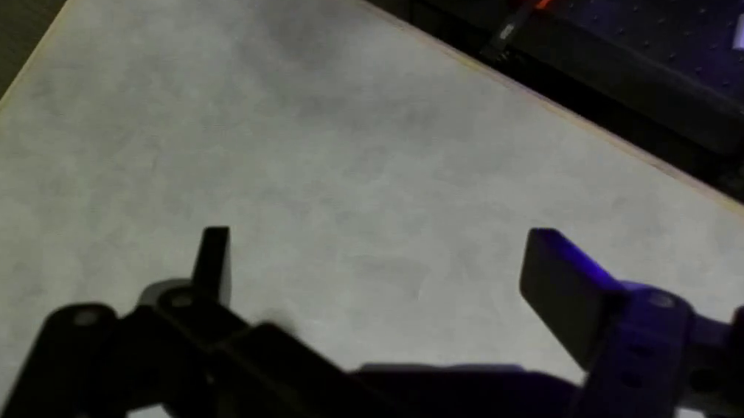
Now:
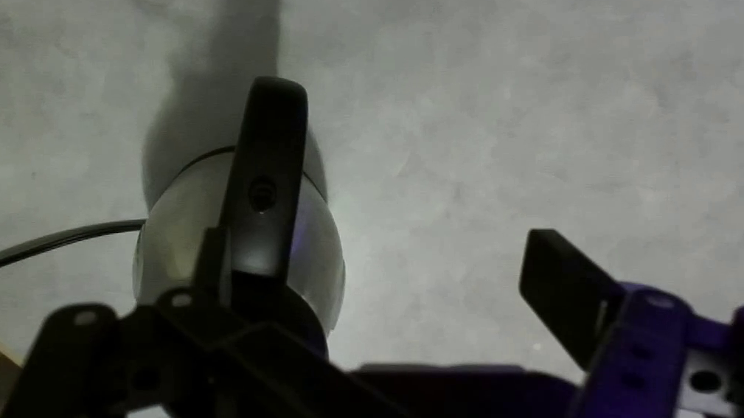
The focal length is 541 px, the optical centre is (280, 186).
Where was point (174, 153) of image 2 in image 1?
out of view
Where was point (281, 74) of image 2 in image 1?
hidden
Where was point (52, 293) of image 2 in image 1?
out of view
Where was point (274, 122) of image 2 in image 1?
out of view
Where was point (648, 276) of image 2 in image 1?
out of view
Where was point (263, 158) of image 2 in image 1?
out of view
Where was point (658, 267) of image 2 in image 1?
out of view
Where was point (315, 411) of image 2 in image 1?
on the gripper
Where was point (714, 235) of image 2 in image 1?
out of view
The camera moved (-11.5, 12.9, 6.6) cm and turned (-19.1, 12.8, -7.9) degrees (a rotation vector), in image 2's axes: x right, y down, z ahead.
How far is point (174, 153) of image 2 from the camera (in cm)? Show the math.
Match in image 1: out of view, so can't triangulate
Depth by eye ~ 49.8 cm
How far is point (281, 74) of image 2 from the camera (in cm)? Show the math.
Match in image 1: hidden, so can't triangulate
Depth by eye ~ 48.8 cm
